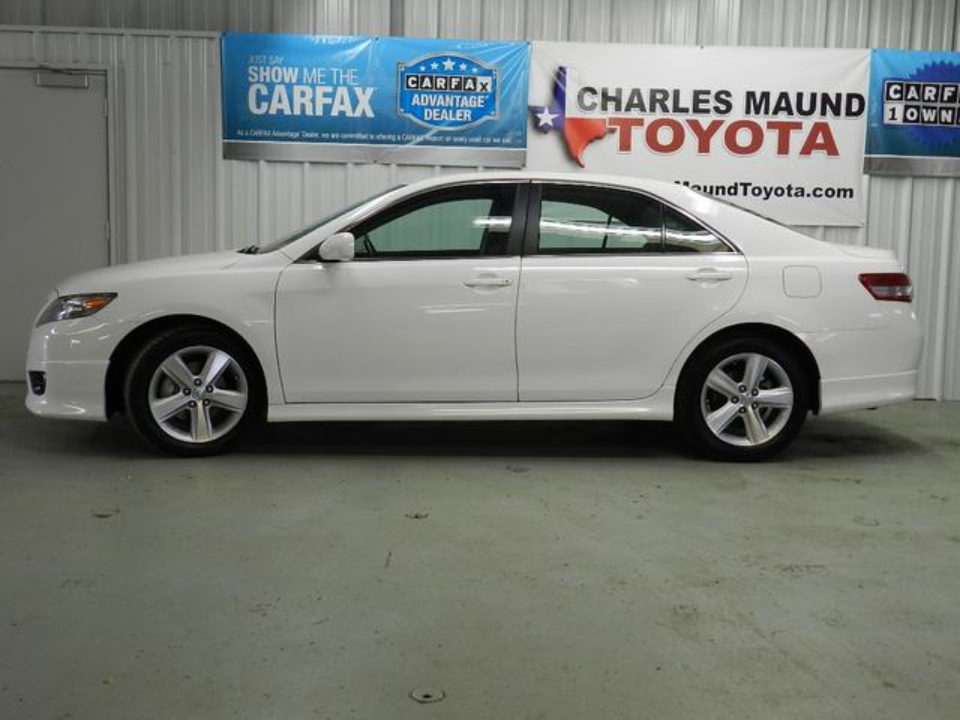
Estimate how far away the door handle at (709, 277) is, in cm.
529.5
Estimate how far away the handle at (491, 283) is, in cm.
521.1
